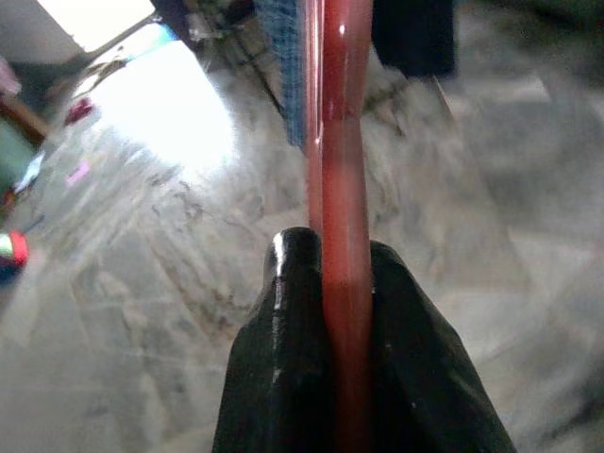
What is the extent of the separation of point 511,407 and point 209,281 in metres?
0.794

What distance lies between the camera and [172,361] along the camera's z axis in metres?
0.989

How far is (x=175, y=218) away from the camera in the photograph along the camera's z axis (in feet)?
4.327

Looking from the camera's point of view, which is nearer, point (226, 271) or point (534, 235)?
point (534, 235)

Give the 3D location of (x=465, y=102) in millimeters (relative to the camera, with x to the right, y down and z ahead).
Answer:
(474, -370, 1138)

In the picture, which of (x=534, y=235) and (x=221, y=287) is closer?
(x=534, y=235)

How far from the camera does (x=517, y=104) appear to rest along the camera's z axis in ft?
3.480

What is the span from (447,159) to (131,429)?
1.069m

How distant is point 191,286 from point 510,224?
0.866 meters

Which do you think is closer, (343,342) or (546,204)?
(343,342)

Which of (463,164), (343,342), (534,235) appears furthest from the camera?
(463,164)

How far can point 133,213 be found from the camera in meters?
1.428

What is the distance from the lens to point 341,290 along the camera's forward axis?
2.48 inches

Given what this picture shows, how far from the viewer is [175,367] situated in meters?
0.978

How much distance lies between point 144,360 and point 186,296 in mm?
197

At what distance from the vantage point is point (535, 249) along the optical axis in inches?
33.01

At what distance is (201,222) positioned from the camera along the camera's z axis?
4.136ft

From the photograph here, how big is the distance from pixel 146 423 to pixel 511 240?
38.02 inches

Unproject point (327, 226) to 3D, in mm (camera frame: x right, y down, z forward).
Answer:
(4, 0, 69)

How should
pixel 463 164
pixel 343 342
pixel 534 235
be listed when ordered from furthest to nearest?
pixel 463 164 → pixel 534 235 → pixel 343 342

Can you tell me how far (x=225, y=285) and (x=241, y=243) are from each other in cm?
13.8

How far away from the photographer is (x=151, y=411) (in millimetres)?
930

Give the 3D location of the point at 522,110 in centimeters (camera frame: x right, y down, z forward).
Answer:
(59.0, -31.6, 104.1)
